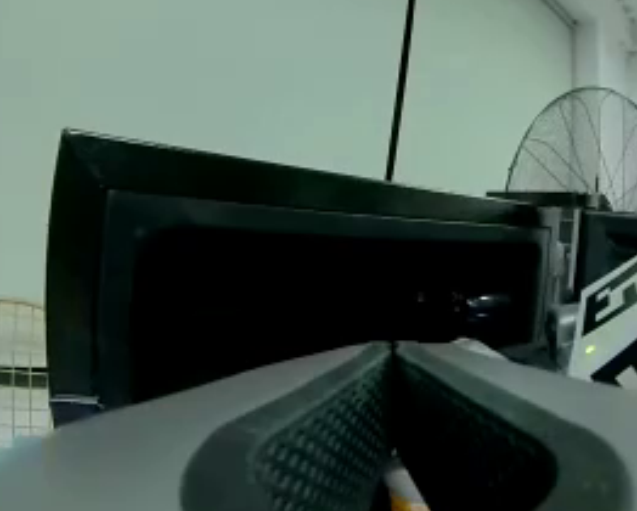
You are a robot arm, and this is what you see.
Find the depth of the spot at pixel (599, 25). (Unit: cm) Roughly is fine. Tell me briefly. 188 cm or so.
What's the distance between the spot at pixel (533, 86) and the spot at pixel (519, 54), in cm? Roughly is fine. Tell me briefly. Best guess: 25 cm.
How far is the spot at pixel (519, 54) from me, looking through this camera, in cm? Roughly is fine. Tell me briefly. That's 169 cm.
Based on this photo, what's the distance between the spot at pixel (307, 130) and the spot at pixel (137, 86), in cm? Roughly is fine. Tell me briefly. I get 54 cm.
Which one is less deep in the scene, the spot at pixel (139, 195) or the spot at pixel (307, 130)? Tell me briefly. The spot at pixel (139, 195) is nearer.
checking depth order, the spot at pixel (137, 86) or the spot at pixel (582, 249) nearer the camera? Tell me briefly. The spot at pixel (582, 249), it seems.
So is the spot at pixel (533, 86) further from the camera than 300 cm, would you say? no
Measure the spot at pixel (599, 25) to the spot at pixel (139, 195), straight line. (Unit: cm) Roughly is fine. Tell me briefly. Just about 323 cm.
